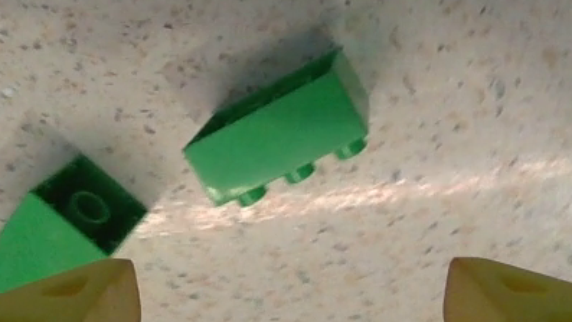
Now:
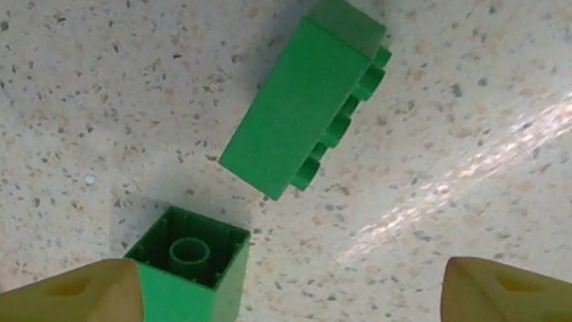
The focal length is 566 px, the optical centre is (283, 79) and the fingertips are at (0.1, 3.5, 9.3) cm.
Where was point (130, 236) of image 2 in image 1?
[21, 162]
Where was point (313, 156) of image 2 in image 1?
[267, 183]
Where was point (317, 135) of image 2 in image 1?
[286, 169]
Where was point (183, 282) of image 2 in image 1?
[79, 236]
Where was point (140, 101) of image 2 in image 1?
[107, 47]
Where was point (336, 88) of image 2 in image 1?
[325, 139]
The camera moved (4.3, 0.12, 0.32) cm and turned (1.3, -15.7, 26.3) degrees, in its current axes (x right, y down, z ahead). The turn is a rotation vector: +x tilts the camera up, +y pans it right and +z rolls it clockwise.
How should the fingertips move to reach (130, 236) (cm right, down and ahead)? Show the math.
In image 1: (21, 162)
Lens distortion: small
With the camera's turn undone = (21, 162) rotated by (-1.3, 15.7, -26.3) degrees = (247, 235)
Parallax in x = 247 - 130 = 117 px
Pixels from centre = 247 - 283 = -36 px
Depth = (focal length · move right - pixels from centre · move ahead) / parallax = (566 · 4.3 - (-36) · 0.32) / 117 = (2433.8 - (-11.52)) / 117 = 2445.32 / 117 = 20.9 cm
Right of the camera = (x - centre x) · depth / focal length = (130 - 283) · 20.9 / 566 = -5.6 cm
Down from the camera = (y - centre y) · depth / focal length = (236 - 79) · 20.9 / 566 = 5.8 cm
Offset = (right, down, depth) - fingertips = (-5.6, 5.8, 20.9) - (0.1, 3.5, 9.3) = (-5.7, 2.3, 11.6) cm
Would the fingertips close on that exact spot? no
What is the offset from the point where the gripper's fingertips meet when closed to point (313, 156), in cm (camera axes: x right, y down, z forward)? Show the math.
In image 1: (267, 183)
Lens distortion: small
With the camera's turn undone = (267, 183) rotated by (-1.3, 15.7, -26.3) degrees = (474, 160)
Parallax in x = 474 - 313 = 161 px
Pixels from centre = 474 - 283 = 191 px
Depth = (focal length · move right - pixels from centre · move ahead) / parallax = (566 · 4.3 - 191 · 0.32) / 161 = (2433.8 - 61.12) / 161 = 2372.68 / 161 = 14.7 cm
Right of the camera = (x - centre x) · depth / focal length = (313 - 283) · 14.7 / 566 = 0.8 cm
Down from the camera = (y - centre y) · depth / focal length = (156 - 79) · 14.7 / 566 = 2.0 cm
Offset = (right, down, depth) - fingertips = (0.8, 2.0, 14.7) - (0.1, 3.5, 9.3) = (0.7, -1.5, 5.4) cm
Would the fingertips close on that exact spot? no
